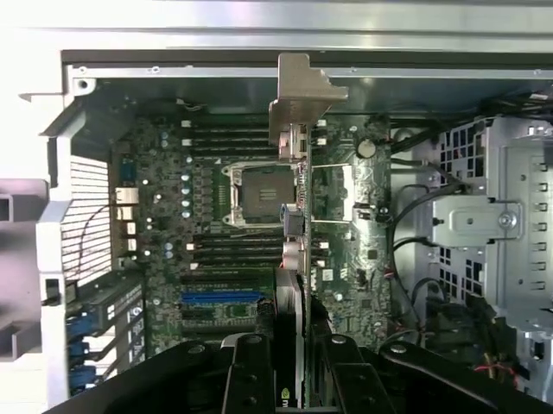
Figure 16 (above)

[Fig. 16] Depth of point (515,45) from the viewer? 41.3 cm from the camera.
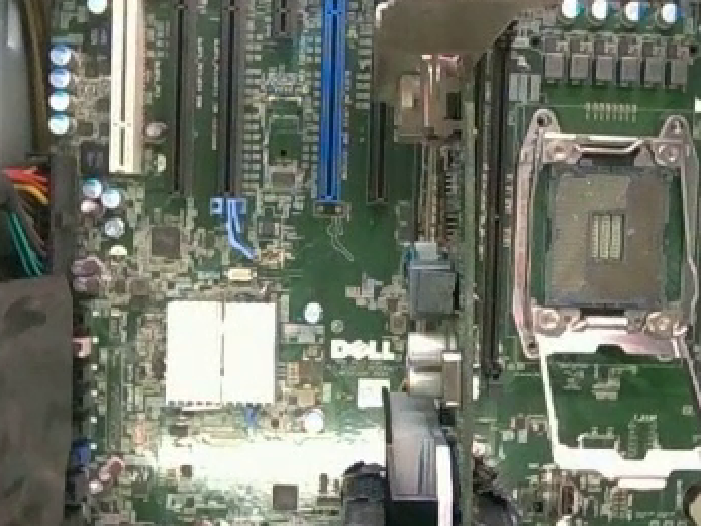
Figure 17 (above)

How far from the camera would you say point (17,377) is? Approximately 26.3 cm.
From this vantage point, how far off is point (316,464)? That's 33.5 cm.
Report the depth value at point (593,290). Roughly 32.7 cm from the viewpoint.
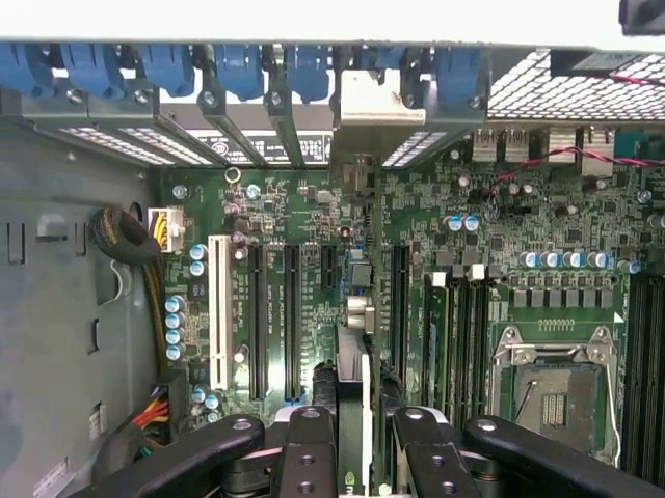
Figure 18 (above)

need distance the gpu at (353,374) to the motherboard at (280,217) approx 12.2 cm
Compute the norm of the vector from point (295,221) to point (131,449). About 13.8 cm.
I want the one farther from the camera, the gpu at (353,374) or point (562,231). That's point (562,231).
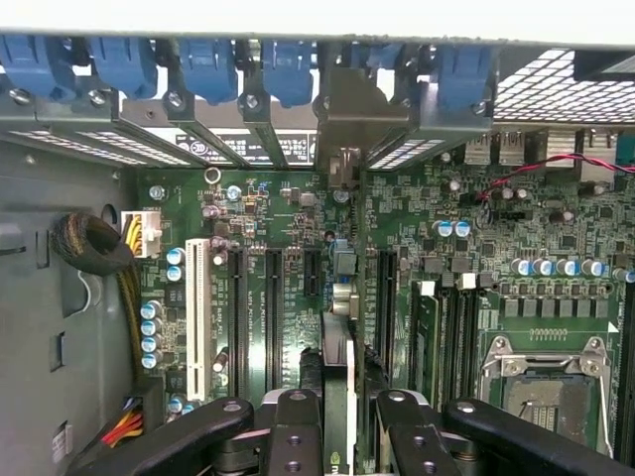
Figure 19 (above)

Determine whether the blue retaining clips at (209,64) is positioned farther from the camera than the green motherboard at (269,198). no
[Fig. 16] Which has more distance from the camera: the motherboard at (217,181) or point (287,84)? It would be the motherboard at (217,181).
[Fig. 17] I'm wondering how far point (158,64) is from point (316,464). My estimate is 17.7 cm.
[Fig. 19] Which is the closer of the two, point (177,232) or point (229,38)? Point (229,38) is nearer the lens.
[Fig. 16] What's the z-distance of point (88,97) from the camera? I'd say 24.1 cm.
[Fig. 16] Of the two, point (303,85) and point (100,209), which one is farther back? Point (100,209) lies farther out.
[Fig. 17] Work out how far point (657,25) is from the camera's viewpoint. Close to 32.2 cm.
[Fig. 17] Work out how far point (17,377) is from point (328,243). They're about 12.8 cm apart.
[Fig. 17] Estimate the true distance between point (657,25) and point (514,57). Close to 6.1 cm.
